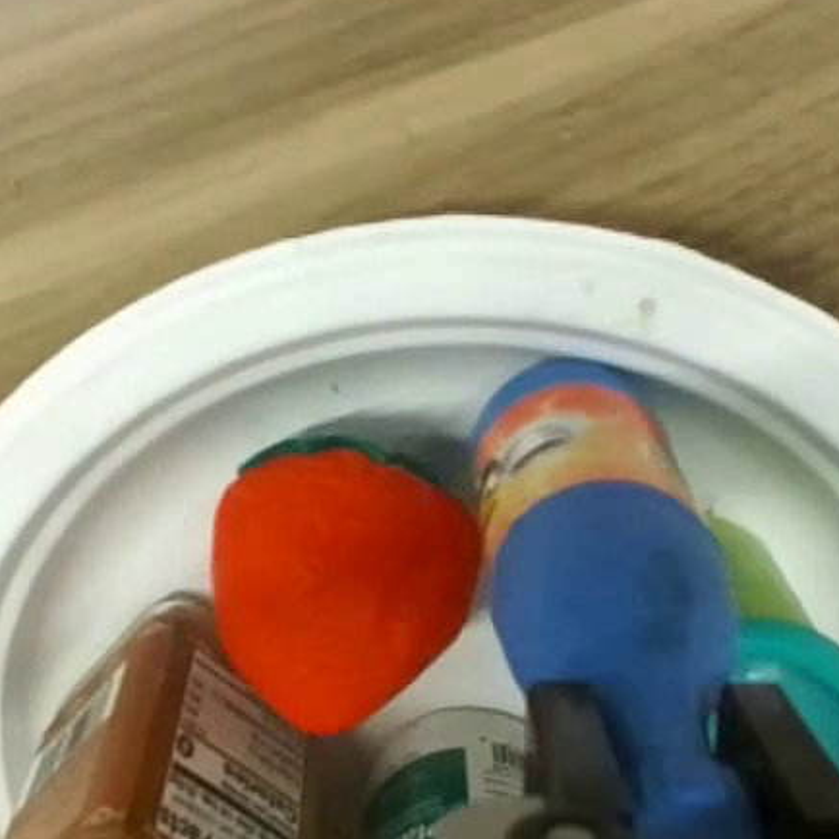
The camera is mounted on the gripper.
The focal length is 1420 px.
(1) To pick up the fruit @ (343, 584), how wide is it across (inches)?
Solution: Just about 1.7 in.
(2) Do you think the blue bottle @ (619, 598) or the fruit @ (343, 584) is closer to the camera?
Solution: Going with the blue bottle.
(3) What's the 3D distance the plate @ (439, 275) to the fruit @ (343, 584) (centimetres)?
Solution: They're about 5.0 cm apart.
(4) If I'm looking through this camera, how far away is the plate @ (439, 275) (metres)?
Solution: It's roughly 0.219 m from the lens.
